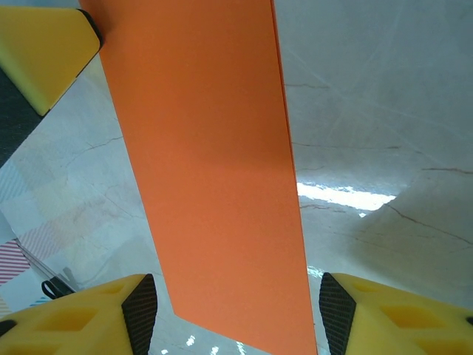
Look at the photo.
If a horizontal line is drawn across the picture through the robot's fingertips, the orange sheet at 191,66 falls above it.
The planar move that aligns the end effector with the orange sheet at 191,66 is 0.017 metres to the left and 0.063 metres up.
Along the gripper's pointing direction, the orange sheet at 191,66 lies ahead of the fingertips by 0.043 metres.
